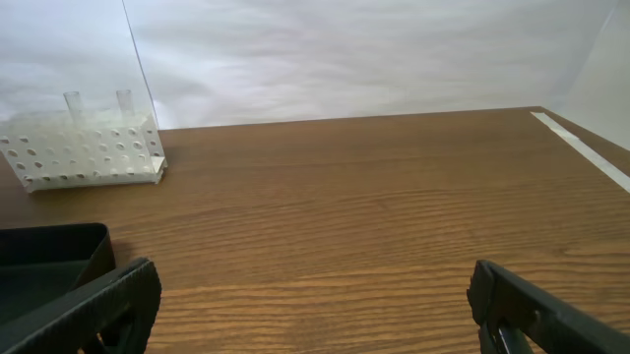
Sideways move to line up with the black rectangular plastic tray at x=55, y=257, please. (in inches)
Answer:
About 10.8in left.
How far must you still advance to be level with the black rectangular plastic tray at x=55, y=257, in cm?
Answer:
Around 14.2cm to go.
